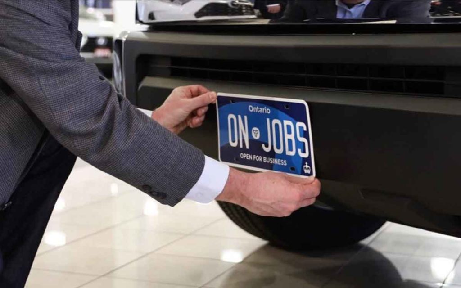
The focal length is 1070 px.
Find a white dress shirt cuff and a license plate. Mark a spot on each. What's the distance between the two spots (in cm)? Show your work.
White dress shirt cuff: at (210, 182), depth ≈ 215.4 cm
License plate: at (265, 133), depth ≈ 232.5 cm
Difference across the image ≈ 15.4 cm
Depth difference = 232.5 − 215.4 = 17.1 cm
Total distance = √(difference across the image² + depth difference²) = √(15.4² + 17.1²) = 23.0 cm
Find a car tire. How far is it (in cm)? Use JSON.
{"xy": [305, 227], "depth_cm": 299.4}
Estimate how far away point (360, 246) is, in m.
3.178
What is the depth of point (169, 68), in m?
2.616
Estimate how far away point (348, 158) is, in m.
2.209
